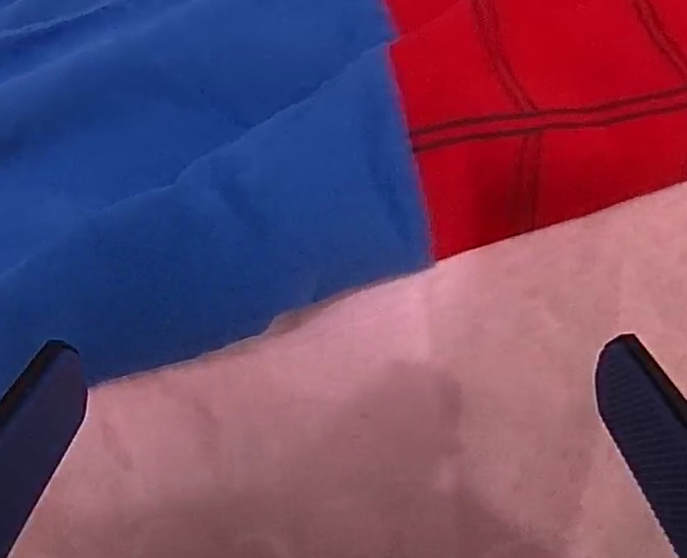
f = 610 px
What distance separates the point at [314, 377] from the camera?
16.1 cm
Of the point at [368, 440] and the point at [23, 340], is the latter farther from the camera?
yes
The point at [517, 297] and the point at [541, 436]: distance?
3.7 cm
